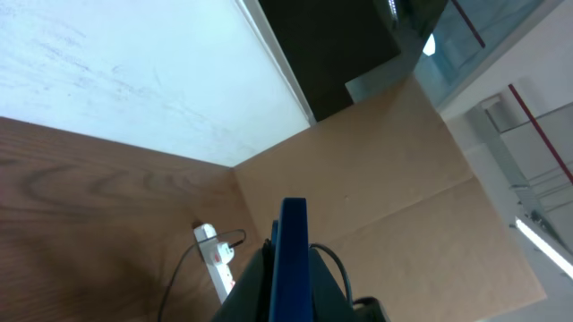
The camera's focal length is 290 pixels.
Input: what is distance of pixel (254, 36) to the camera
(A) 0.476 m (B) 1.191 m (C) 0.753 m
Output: A
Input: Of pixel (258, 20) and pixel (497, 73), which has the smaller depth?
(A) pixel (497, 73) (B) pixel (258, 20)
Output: B
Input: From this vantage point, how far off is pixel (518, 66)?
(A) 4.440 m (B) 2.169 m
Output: B
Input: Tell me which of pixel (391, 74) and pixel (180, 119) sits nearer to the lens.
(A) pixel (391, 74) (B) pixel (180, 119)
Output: B
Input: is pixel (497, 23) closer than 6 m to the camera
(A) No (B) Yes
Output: B
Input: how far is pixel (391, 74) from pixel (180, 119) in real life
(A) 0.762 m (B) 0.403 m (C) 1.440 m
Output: A
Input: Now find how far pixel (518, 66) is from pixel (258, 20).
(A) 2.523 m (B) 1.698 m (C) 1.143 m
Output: A
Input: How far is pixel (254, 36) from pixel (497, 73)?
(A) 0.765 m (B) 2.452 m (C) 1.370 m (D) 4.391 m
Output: B
